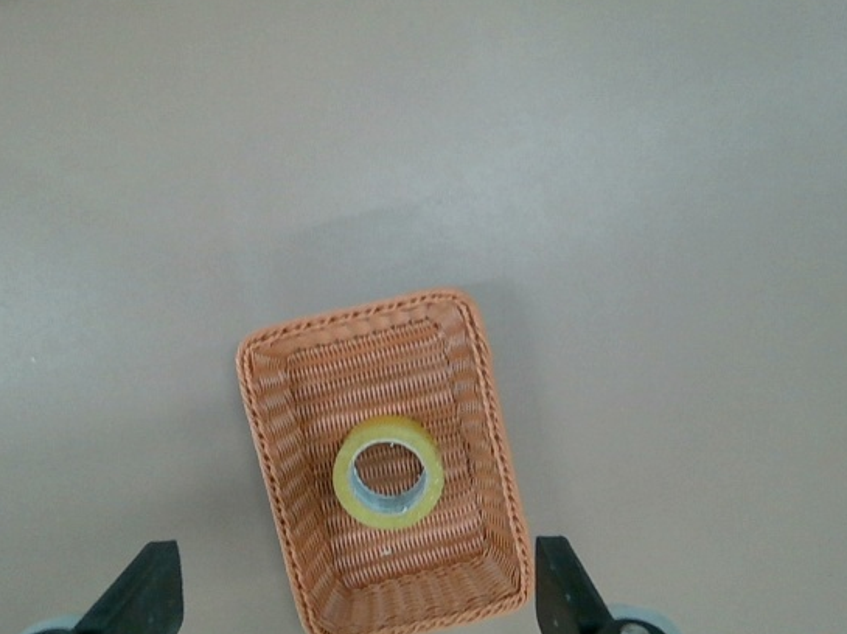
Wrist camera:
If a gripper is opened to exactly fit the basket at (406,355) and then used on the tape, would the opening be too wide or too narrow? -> too wide
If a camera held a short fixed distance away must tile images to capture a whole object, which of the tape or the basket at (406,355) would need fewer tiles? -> the tape
